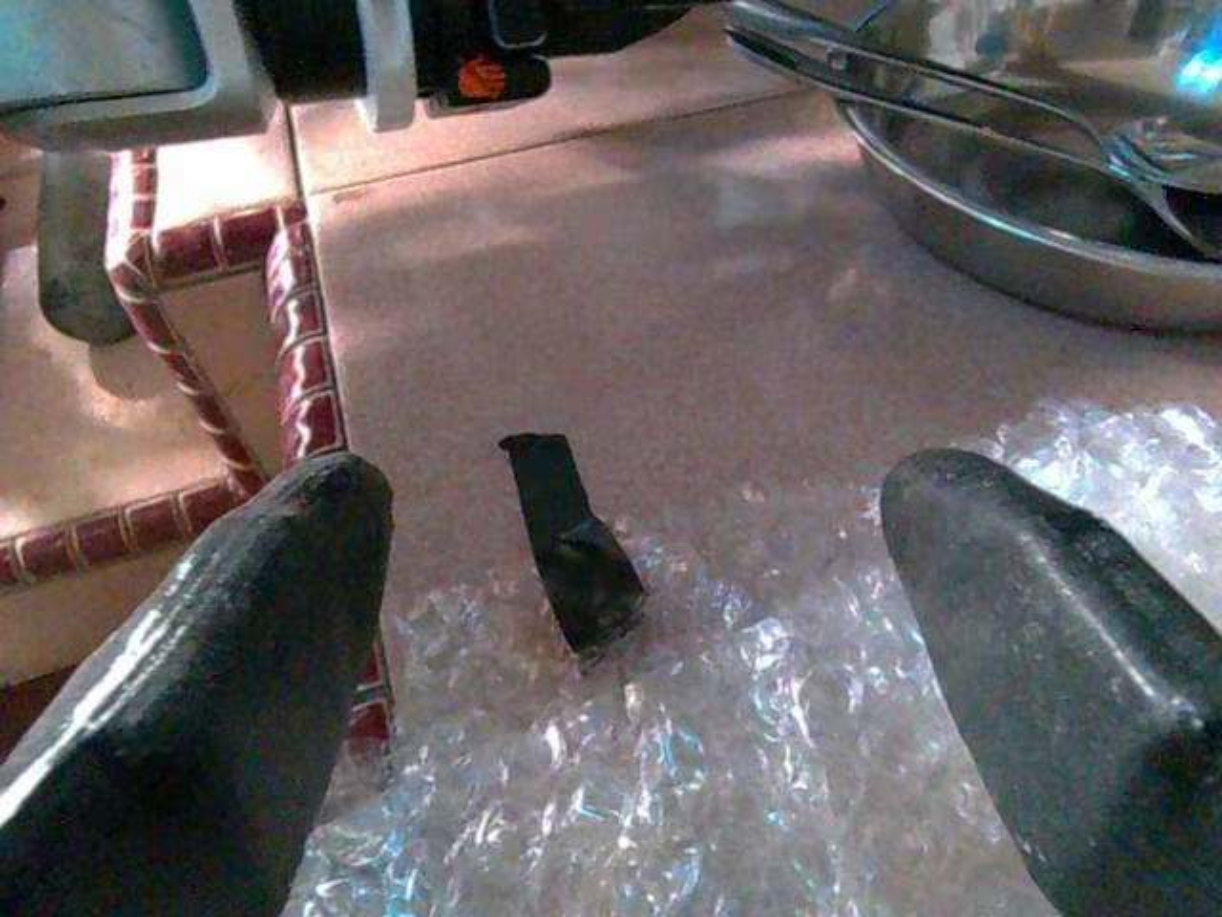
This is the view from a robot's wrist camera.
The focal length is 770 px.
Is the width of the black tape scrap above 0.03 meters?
no
